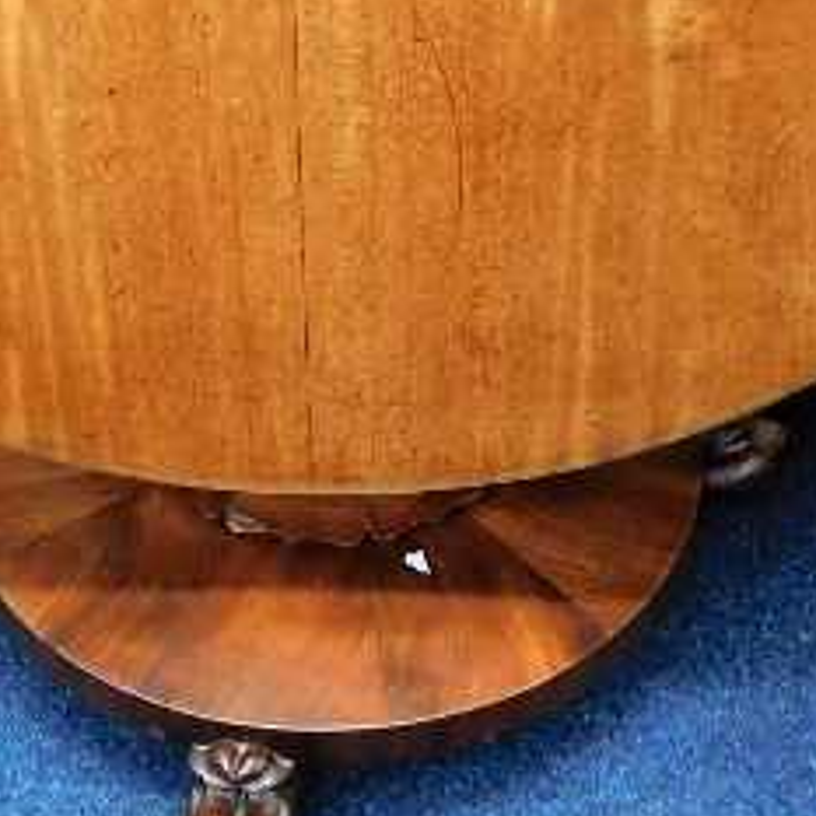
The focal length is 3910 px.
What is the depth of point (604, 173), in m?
2.50
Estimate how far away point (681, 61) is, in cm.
245.6
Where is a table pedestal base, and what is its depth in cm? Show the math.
Pixel: (316, 625)
Edge pixels: (36, 646), (667, 576)
Apparent size = sqrt((667 - 36)**2 + (646 - 576)**2) = 635 px
Physical size ~ 46.0 cm
Depth = focal length * physical size / apparent size = 3910 * 46.0 / 635 = 283.2 cm
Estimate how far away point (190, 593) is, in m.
2.85
